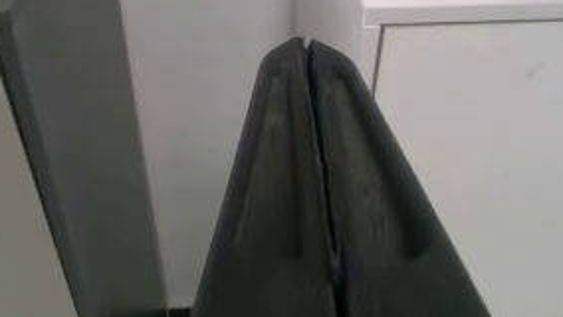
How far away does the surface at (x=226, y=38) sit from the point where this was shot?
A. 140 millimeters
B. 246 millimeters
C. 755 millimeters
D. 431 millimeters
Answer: C
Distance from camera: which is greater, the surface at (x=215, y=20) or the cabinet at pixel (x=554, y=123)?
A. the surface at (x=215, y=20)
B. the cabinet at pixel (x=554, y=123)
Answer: A
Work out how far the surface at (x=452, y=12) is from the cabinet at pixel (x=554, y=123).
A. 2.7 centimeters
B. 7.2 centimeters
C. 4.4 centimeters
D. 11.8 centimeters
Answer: D
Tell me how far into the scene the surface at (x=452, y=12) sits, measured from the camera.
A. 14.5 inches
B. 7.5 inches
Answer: A
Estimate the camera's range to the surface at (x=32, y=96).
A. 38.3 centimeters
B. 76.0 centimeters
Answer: A
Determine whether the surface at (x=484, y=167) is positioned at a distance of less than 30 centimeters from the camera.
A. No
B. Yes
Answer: A
